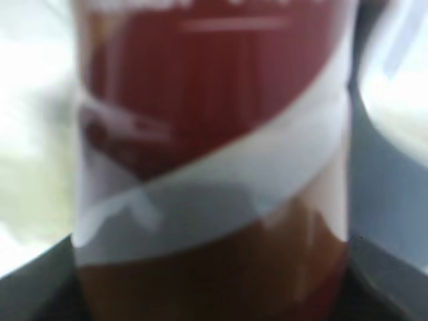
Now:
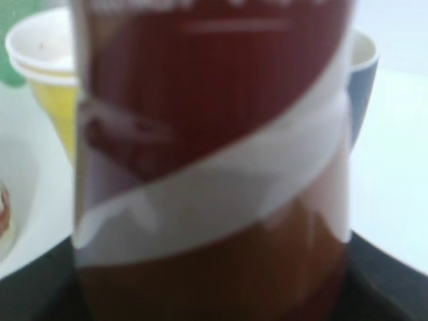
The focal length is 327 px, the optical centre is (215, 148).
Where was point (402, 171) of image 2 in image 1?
out of view
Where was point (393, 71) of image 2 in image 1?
out of view
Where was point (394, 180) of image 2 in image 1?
out of view
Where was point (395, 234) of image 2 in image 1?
out of view
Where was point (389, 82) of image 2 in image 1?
out of view
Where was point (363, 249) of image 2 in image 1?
on the gripper
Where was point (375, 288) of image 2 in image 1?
on the gripper
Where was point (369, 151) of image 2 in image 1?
out of view
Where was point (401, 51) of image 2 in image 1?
out of view
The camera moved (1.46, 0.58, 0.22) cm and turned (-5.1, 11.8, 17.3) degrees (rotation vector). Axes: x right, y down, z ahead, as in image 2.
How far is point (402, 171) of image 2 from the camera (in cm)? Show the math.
Match in image 1: out of view, so can't triangulate
Depth by eye ≈ 23.0 cm
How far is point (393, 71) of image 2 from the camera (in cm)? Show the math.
Match in image 1: out of view, so can't triangulate
Depth by eye ≈ 33.6 cm
